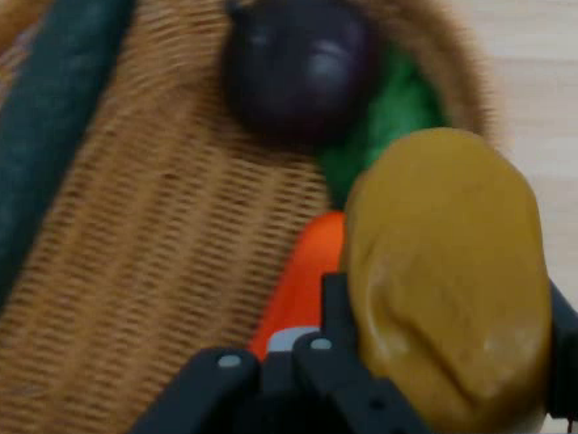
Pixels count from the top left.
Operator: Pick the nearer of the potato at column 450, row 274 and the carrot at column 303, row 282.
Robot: The potato.
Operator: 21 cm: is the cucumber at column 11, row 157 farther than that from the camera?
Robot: Yes.
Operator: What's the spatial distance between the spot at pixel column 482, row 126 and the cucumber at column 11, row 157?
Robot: 20.7 cm.
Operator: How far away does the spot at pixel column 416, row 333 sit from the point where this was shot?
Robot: 15.6 cm.
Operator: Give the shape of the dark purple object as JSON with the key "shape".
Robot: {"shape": "round"}
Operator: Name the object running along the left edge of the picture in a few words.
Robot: a long, dark green cucumber
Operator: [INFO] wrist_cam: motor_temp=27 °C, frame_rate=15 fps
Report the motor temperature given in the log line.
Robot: The motor temperature is 27 °C.
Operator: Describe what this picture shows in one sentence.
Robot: A black gripper holds a yellowish-brown potato over a wicker basket containing a long dark green cucumber, a round dark purple item, something green and something bright orange.
